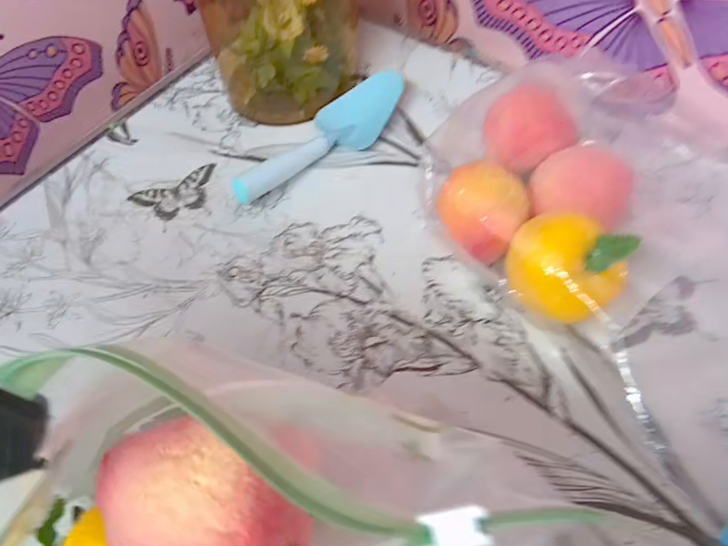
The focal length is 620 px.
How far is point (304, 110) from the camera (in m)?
0.624
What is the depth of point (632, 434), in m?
0.399
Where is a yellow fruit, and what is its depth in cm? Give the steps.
Pixel: (555, 285)
Opposite edges: (533, 218), (591, 314)
Apparent size = √((591 - 533)² + (314 - 218)²) = 112 px
Real size ≈ 7.0 cm
Distance = focal length · real size / apparent size = 620 · 7.0 / 112 = 38.8 cm
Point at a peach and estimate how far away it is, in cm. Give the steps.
Pixel: (481, 204)
Opposite edges: (445, 183), (515, 230)
Apparent size = √((515 - 445)² + (230 - 183)²) = 84 px
Real size ≈ 6.0 cm
Distance = focal length · real size / apparent size = 620 · 6.0 / 84 = 44.3 cm
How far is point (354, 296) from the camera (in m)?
0.497
